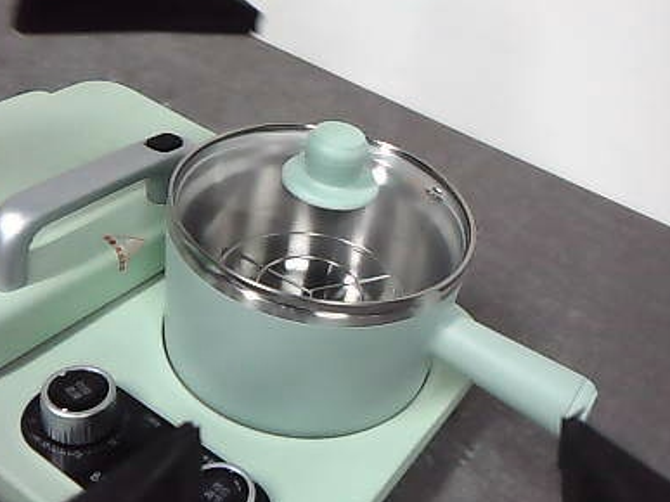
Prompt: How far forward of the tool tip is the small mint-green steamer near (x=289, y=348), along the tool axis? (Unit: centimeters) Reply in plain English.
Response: Estimated 21.2 centimetres.

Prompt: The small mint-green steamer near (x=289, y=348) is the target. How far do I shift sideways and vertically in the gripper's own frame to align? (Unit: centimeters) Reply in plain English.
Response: It's 4.1 centimetres left and 9.5 centimetres down in the gripper's frame.

